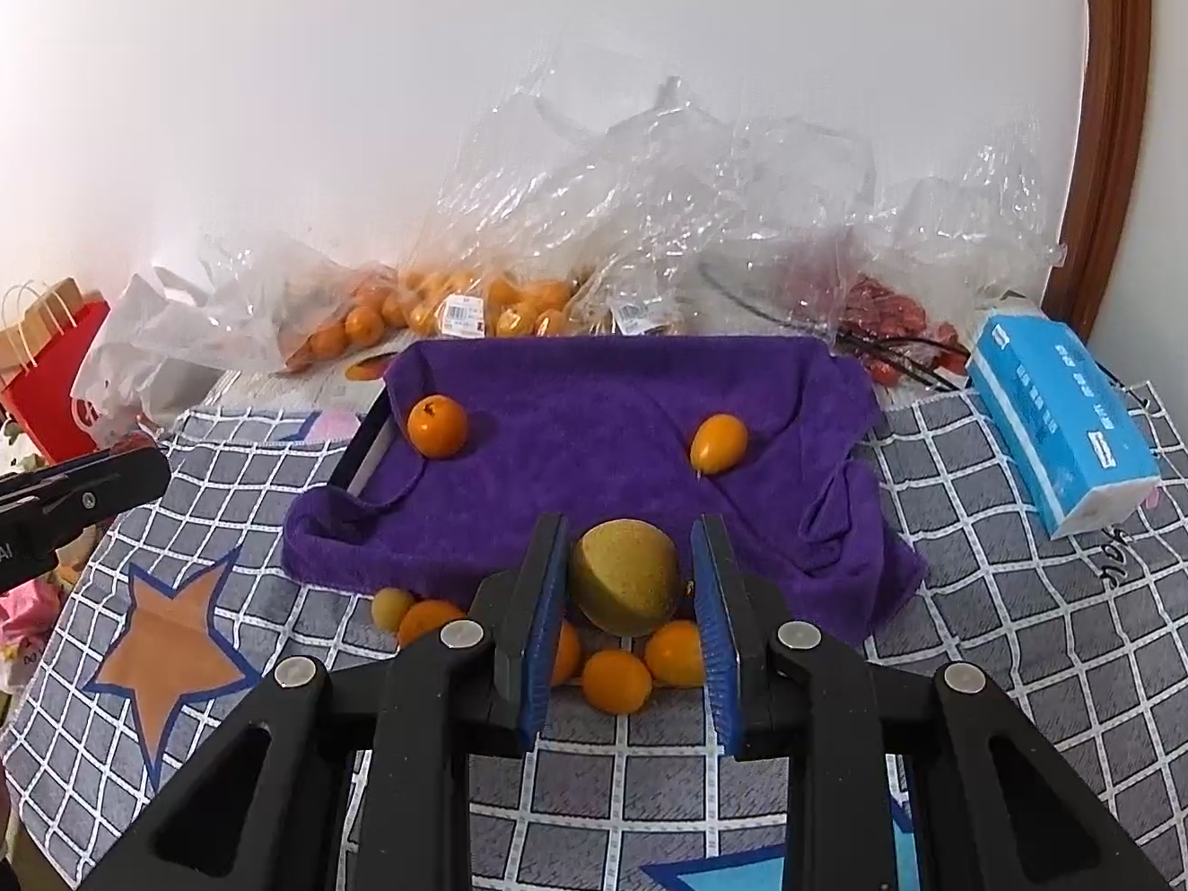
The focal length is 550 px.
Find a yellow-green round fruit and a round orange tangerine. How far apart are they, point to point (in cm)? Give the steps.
Yellow-green round fruit: at (625, 576), depth ≈ 10.2 cm
Round orange tangerine: at (439, 426), depth ≈ 35.5 cm
Offset across the image ≈ 12.8 cm
Depth offset = 35.5 − 10.2 = 25.3 cm
Distance = √(offset across the image² + depth offset²) = √(12.8² + 25.3²) = 28.4 cm
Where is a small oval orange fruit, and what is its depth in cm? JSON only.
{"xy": [717, 441], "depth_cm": 32.9}
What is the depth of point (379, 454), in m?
0.370
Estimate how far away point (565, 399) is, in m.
0.407
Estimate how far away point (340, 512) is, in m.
0.313
